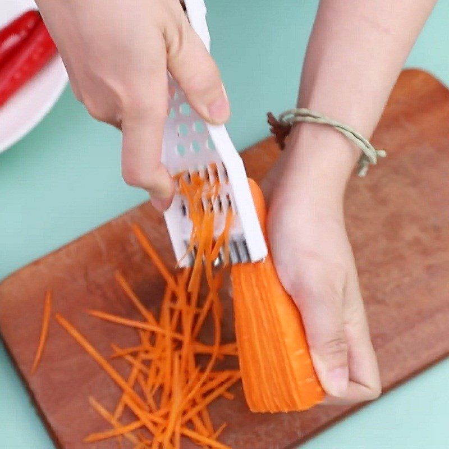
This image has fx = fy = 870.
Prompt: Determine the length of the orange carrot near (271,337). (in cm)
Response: 12.7 cm.

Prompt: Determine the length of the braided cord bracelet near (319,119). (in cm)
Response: 7.2 cm.

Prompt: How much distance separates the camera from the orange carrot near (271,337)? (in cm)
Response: 46.5 cm.

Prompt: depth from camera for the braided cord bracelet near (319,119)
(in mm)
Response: 494 mm.

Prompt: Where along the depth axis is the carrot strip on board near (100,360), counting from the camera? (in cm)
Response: 56.2 cm.

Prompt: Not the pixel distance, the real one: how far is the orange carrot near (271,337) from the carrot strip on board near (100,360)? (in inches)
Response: 5.8 in.

